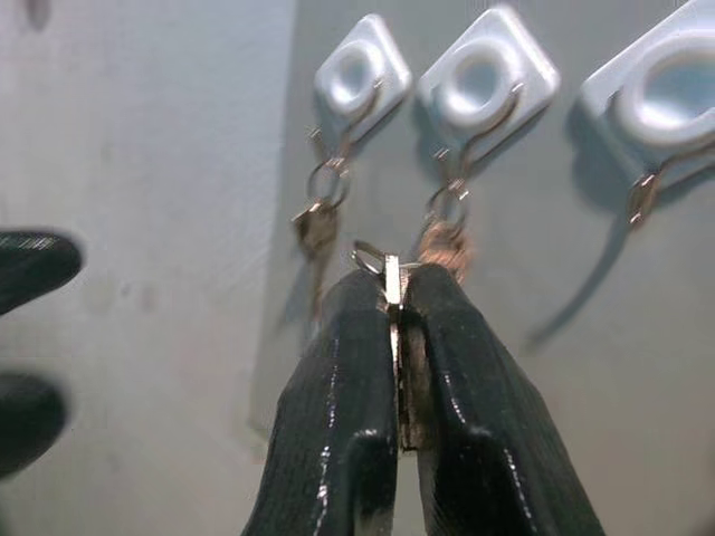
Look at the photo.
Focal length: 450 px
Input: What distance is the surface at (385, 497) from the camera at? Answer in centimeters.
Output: 6.3 centimeters.
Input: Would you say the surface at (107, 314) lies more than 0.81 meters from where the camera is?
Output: No.
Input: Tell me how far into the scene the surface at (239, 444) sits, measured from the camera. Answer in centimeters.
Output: 31.7 centimeters.
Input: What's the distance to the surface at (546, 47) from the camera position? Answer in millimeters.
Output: 149 millimeters.
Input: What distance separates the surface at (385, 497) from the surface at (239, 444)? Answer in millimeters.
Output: 285 millimeters.
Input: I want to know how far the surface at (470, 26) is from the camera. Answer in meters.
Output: 0.160 meters.
